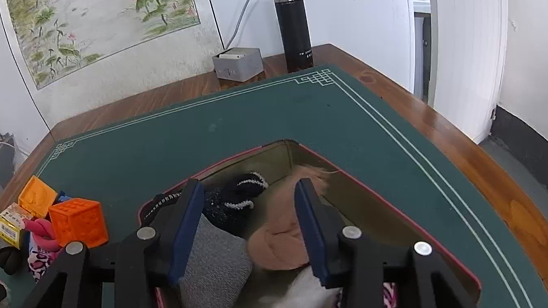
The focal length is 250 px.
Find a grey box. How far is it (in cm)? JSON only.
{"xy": [240, 65], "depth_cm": 57.5}
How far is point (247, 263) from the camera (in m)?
0.163
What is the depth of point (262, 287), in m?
0.174
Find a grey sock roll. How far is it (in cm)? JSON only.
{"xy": [219, 266], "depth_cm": 15.8}
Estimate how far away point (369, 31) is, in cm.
71.2
